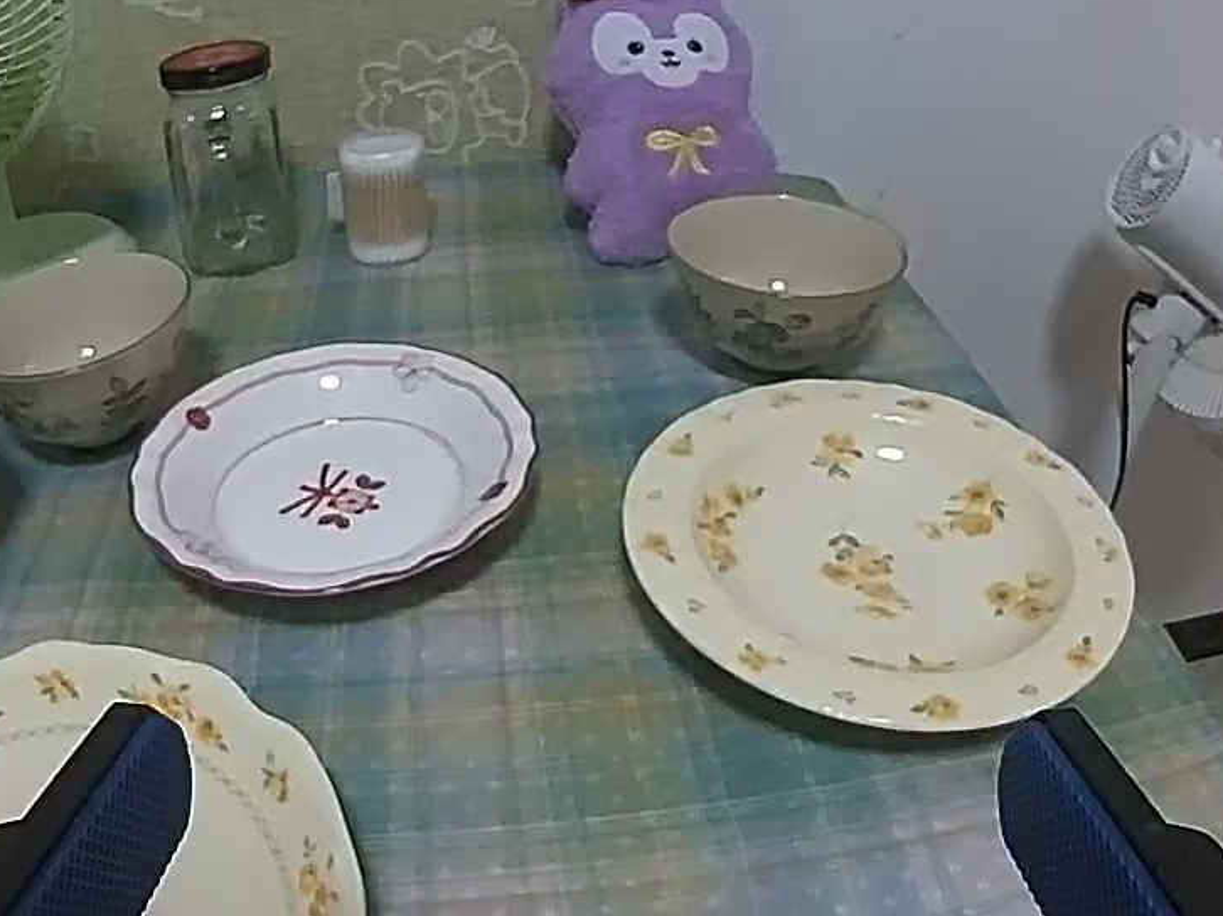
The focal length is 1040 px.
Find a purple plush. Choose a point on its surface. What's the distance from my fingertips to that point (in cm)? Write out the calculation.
Where the fingertips would meet: pixel (601, 712), depth: about 12.9 cm
Purple plush: pixel (651, 66), depth: about 63.1 cm
Ahead = object depth - fingertip depth = 63.1 - 12.9 = 50.2 cm
Right of the fingertips: about 3.6 cm
Down from the fingertips: about -26.4 cm
Distance = sqrt(ahead^2 + right^2 + down^2) = sqrt(50.2^2 + 3.6^2 + (-26.4)^2) = 56.8 cm
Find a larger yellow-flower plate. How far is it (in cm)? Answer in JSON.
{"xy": [875, 553], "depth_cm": 42.2}
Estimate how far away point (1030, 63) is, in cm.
76.1
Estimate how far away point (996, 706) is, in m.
0.318
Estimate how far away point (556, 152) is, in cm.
76.5
